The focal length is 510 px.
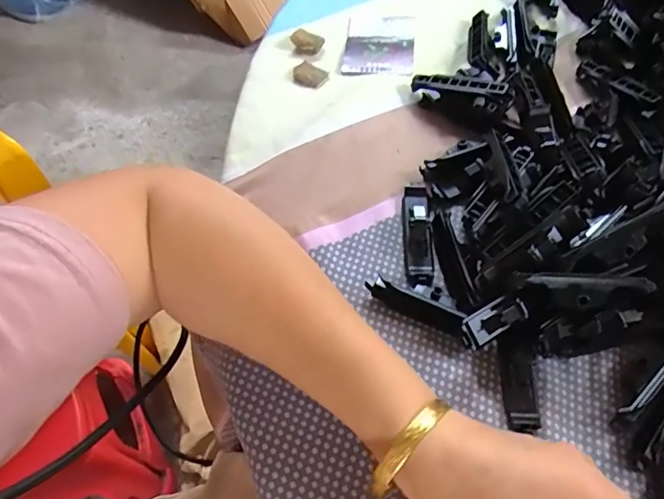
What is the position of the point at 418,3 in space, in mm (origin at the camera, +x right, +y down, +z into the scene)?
(86, -241, 502)

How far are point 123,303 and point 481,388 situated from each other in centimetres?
20.0

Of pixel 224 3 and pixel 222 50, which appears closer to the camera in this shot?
pixel 224 3

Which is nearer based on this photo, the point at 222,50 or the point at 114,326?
the point at 114,326

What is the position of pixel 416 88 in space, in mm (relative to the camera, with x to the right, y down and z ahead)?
(70, -131, 415)

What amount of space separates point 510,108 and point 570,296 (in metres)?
0.191

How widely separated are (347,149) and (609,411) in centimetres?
24.6

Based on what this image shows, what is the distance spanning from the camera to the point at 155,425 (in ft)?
3.433

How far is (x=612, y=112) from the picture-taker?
38.5 cm

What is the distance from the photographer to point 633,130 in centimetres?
37.6

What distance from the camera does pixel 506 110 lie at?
1.311ft

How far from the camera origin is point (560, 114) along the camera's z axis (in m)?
0.385

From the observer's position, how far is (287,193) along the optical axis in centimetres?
35.8

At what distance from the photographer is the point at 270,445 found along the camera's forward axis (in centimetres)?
27.4

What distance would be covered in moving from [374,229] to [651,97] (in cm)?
25.3

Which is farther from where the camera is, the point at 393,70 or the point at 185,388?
the point at 185,388

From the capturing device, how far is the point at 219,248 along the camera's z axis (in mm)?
277

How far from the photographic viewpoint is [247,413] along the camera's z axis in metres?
0.285

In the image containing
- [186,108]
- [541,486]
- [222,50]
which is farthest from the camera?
[222,50]

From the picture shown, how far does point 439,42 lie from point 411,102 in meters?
0.084

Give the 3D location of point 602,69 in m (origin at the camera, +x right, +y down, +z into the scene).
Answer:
(0.235, -0.156, 0.430)

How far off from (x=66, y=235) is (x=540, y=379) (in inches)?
10.40

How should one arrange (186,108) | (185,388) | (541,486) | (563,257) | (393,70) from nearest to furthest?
1. (541,486)
2. (563,257)
3. (393,70)
4. (185,388)
5. (186,108)
